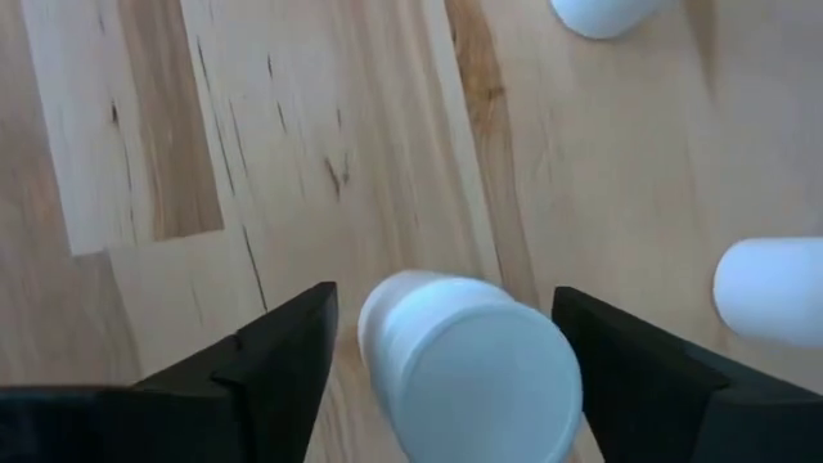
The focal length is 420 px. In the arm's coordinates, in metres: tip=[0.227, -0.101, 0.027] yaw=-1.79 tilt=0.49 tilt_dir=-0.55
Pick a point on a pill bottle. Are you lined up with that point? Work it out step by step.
Pill bottle: pixel (470, 368)
Spot straight below the gripper: (452, 307)
Gap right in the picture: about -0.009 m (as if seen from straight overhead; perspective puts the point's pixel right of the landing spot)
Gap up in the picture: about -0.007 m
Picture right, in the arm's axes = (cos(yaw), sin(yaw)) = (cos(-1.79), sin(-1.79)) = (-0.217, -0.976)
Picture up, in the arm's axes = (-sin(yaw), cos(yaw)) = (0.976, -0.217)
Move = gap right * picture right + gap up * picture up = -0.009 * (-0.217, -0.976) + (-0.007) * (0.976, -0.217) = (-0.005, 0.010) m
Goal = tip + move = (0.227, -0.101) + (-0.005, 0.010) = (0.222, -0.091) m
Length of the move = sqrt((-0.005)^2 + 0.010^2) = 0.011 m
Lined up (within 0.02 m)? 0.011 < 0.02, so yes
